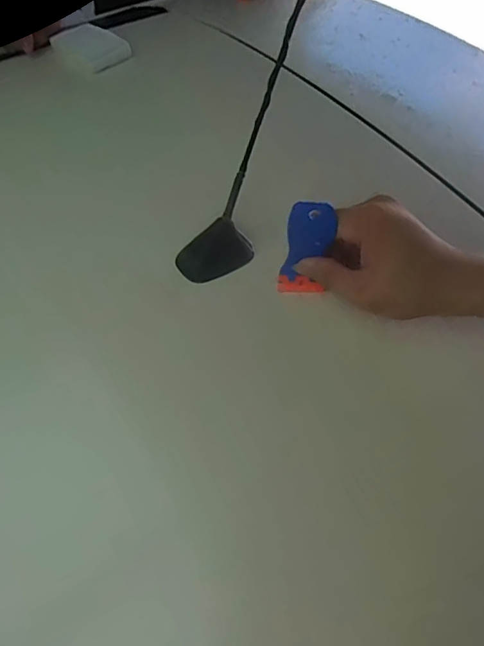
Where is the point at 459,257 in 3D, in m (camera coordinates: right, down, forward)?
(0.152, -0.046, 0.332)

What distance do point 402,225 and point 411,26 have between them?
496mm

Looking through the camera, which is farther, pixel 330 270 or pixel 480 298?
pixel 330 270

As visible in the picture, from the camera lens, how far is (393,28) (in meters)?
0.659

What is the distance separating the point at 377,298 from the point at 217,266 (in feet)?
0.469

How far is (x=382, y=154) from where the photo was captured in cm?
50.2

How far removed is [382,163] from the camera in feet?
1.639

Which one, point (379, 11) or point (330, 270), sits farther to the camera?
point (379, 11)

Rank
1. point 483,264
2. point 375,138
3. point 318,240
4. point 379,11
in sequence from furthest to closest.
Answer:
point 379,11 → point 375,138 → point 318,240 → point 483,264

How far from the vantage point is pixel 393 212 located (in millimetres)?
338

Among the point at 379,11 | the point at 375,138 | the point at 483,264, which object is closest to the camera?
the point at 483,264

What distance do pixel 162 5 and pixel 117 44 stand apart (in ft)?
0.594

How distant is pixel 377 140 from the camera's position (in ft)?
1.671

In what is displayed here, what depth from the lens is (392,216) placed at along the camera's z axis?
336 mm

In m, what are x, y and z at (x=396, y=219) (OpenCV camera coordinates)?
(0.110, -0.074, 0.336)

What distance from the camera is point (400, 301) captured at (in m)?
0.346

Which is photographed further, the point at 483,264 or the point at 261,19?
the point at 261,19

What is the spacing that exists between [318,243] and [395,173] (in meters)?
0.191

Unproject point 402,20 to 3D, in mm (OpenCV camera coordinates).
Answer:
(228, -432, 675)

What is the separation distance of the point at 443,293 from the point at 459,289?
0.011 metres

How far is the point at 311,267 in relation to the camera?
37.7cm

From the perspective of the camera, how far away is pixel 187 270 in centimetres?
41.7

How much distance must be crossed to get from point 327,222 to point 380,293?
65 millimetres
